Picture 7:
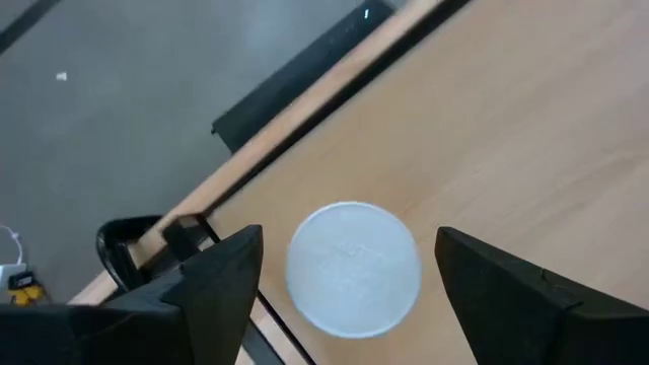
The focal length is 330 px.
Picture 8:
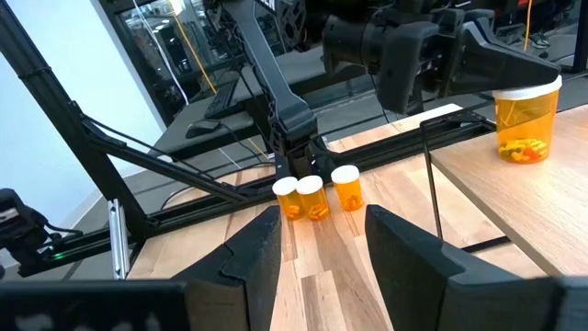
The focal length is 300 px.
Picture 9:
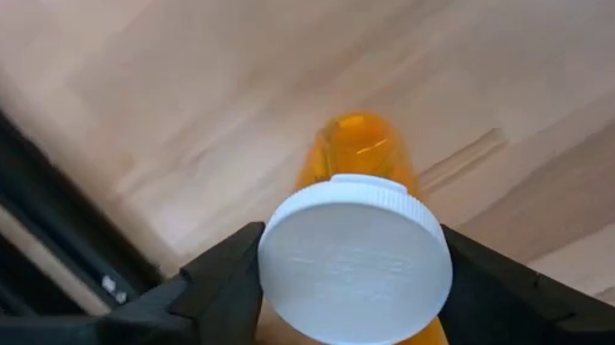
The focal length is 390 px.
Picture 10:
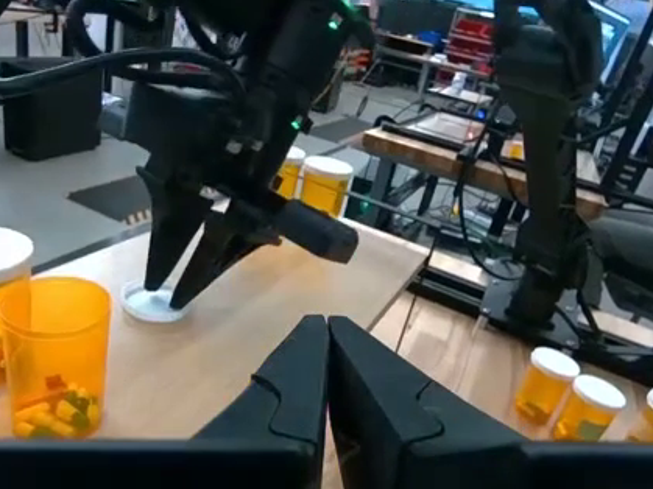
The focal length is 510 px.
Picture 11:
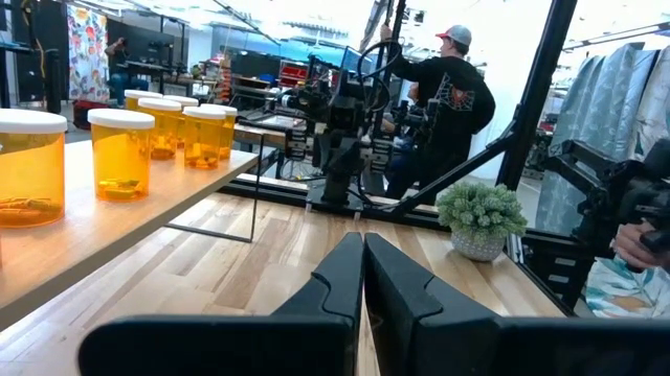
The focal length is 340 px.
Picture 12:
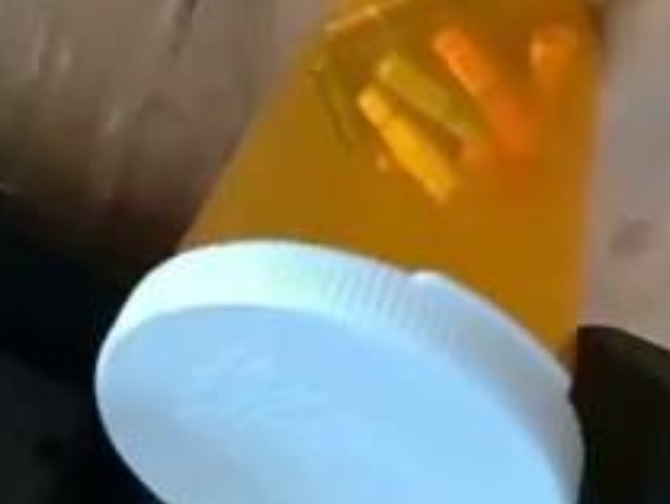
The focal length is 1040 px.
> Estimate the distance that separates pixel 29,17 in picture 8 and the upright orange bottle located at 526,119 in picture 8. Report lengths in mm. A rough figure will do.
3405 millimeters
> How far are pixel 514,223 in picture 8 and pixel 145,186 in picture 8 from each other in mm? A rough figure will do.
3012 millimeters
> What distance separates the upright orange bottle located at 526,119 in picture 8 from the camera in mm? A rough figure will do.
248 millimeters
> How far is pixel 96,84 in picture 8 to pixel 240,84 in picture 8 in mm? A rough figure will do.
2546 millimeters
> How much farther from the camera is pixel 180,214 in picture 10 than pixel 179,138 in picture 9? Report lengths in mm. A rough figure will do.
116 millimeters
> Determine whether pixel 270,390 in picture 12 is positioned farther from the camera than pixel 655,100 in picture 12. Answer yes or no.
No
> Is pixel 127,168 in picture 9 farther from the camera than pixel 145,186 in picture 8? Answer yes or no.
No
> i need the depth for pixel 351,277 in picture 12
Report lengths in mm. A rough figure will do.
90 millimeters
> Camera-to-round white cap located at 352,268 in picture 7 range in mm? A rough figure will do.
106 millimeters
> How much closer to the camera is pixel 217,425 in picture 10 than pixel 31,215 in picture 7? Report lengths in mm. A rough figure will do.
961 millimeters
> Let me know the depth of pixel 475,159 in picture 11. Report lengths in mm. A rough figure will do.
716 millimeters
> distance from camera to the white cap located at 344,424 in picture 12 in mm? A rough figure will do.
96 millimeters
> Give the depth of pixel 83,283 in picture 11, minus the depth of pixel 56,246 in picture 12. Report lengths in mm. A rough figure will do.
224 millimeters
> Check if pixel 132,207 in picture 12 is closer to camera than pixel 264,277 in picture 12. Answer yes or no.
No
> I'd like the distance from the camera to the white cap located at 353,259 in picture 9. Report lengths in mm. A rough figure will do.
88 millimeters
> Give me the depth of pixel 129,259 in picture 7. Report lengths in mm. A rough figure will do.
310 millimeters
